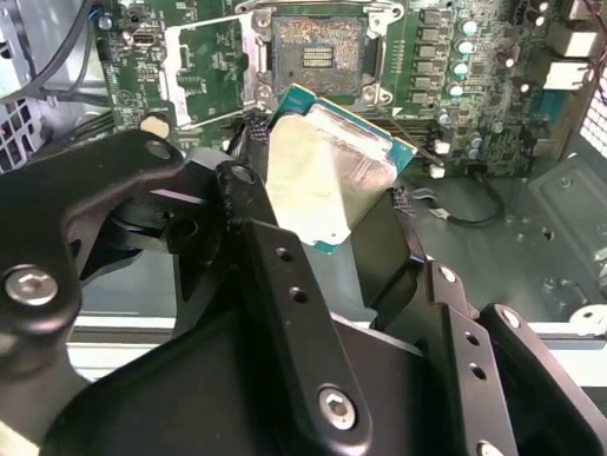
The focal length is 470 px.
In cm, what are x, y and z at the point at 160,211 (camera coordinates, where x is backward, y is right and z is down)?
(-10.2, -3.1, -0.4)

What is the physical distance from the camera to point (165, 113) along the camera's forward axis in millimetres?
321

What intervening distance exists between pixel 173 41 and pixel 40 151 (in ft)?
0.52

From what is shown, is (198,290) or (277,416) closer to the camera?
(277,416)

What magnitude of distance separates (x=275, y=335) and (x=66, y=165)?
0.161 feet

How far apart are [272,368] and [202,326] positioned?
1.5 centimetres

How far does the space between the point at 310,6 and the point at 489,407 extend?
0.26 meters

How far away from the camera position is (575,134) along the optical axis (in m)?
0.30

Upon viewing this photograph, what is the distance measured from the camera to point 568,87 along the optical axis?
28.2 centimetres

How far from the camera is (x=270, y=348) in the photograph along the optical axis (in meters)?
0.07

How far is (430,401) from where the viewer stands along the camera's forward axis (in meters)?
0.08

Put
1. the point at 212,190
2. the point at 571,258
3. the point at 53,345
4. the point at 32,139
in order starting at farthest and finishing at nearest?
the point at 32,139 → the point at 571,258 → the point at 212,190 → the point at 53,345

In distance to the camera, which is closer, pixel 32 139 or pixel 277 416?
pixel 277 416

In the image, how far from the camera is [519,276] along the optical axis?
276 mm

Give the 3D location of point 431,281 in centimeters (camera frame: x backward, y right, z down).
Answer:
(-11.6, 3.1, 1.3)

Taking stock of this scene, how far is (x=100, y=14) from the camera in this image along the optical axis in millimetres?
279

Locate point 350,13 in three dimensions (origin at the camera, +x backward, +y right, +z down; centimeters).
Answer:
(-27.9, 2.9, -13.1)

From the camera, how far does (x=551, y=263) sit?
27.3cm

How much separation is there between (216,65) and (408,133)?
0.14 m

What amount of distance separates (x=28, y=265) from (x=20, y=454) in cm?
2.3

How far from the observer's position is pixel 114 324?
23.3cm

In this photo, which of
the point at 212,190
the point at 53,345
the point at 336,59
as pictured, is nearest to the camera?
the point at 53,345

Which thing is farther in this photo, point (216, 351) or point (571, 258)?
point (571, 258)
